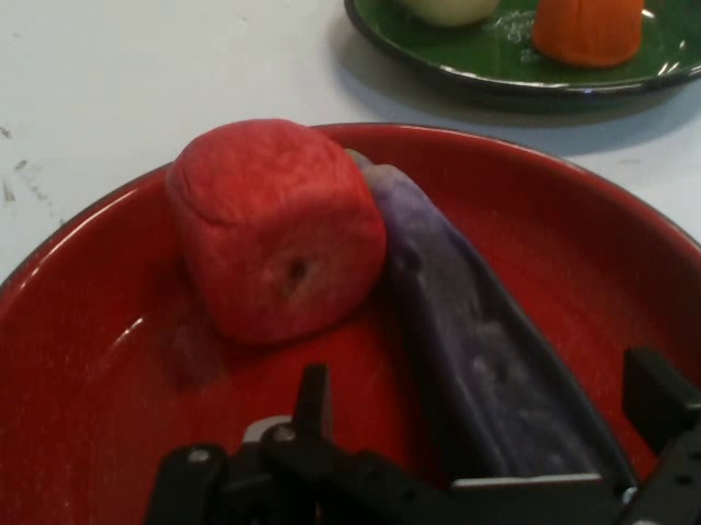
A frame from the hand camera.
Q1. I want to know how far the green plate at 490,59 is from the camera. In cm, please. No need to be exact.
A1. 38 centimetres.

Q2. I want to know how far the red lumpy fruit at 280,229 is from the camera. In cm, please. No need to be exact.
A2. 20 centimetres.

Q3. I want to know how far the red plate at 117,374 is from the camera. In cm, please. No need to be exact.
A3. 23 centimetres.

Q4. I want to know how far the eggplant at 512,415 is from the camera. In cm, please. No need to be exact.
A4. 18 centimetres.

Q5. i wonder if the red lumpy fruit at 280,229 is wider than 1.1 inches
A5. Yes.

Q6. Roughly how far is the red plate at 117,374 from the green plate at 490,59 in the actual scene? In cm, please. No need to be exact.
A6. 27 centimetres.

